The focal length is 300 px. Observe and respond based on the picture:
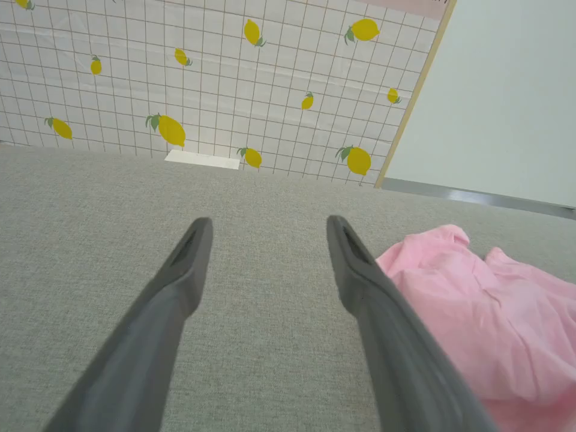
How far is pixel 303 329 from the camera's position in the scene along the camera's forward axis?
0.698ft

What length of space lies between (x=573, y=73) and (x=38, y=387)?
150.7cm

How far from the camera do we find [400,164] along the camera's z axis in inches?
45.84

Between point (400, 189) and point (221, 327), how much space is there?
115.5 cm

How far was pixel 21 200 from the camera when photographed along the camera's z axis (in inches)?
10.28

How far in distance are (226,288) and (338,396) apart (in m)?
0.10

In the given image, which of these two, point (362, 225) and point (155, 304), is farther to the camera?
point (362, 225)

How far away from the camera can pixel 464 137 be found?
1.12 m

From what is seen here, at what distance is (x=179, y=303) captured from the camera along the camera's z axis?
7.6 cm

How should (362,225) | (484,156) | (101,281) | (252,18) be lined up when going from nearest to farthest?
(101,281) < (362,225) < (252,18) < (484,156)

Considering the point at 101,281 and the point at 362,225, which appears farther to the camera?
the point at 362,225

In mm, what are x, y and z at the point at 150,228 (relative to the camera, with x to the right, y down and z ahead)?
(-128, 12, 261)

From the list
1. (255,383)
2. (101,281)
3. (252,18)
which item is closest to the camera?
(255,383)

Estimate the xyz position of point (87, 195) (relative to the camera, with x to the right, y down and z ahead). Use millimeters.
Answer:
(-210, -22, 285)

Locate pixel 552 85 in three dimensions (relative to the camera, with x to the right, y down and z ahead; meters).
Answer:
(0.902, -0.445, 1.024)

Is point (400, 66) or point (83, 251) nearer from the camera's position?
point (83, 251)

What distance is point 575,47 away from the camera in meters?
0.95

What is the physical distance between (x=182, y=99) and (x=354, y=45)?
1.587ft

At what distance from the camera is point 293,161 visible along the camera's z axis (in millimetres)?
926

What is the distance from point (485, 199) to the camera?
1.28 metres

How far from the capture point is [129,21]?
0.67m

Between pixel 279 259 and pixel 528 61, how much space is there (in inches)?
46.84

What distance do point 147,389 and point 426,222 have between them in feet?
1.25
